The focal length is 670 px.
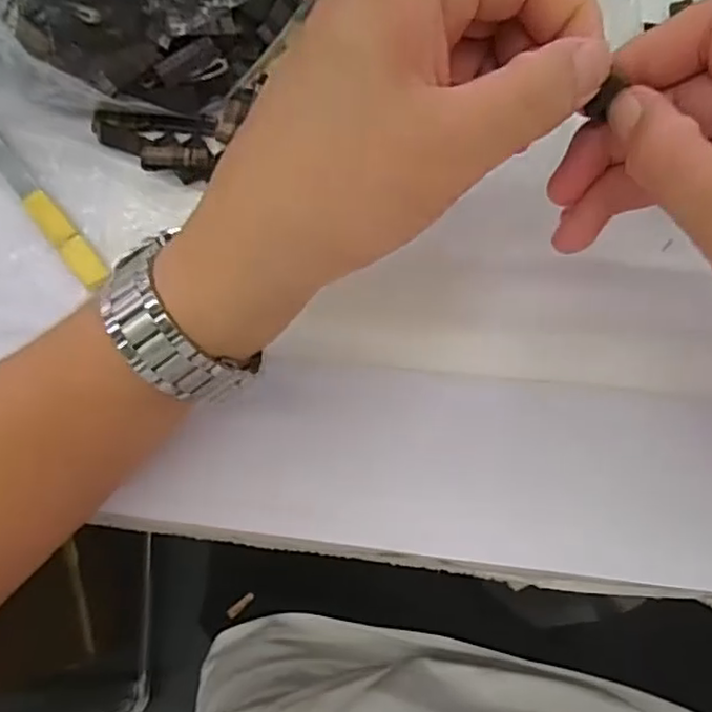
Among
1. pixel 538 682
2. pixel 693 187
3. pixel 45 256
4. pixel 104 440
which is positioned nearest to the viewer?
pixel 693 187

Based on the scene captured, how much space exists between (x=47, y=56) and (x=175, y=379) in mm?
171

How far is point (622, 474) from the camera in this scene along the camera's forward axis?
11.34 inches

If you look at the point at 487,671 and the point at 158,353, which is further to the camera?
the point at 487,671

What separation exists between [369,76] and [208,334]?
0.300ft

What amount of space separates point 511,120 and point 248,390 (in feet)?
0.493

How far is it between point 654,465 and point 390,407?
121 millimetres

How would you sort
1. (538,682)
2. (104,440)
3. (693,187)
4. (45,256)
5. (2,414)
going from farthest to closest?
(538,682) → (45,256) → (104,440) → (2,414) → (693,187)

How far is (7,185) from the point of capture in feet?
1.126

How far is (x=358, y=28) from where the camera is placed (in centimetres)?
20.3

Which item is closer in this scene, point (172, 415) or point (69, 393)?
point (69, 393)

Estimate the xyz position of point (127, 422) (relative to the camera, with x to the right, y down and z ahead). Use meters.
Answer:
(-0.087, 0.028, 0.270)

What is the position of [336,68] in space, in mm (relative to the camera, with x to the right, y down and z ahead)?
(-4, -80, 205)

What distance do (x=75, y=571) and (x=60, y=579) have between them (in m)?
0.022

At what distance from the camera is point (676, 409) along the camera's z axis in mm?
273

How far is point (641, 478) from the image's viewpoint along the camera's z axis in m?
0.285

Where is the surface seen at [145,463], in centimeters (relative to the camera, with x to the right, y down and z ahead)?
(-8.4, 4.5, 28.0)

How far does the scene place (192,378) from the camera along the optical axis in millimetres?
235

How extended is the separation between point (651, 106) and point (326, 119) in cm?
10.4

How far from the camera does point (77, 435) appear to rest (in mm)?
259

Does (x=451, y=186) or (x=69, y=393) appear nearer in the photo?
(x=451, y=186)

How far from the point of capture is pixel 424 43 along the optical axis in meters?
0.206

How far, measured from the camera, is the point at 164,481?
0.939ft
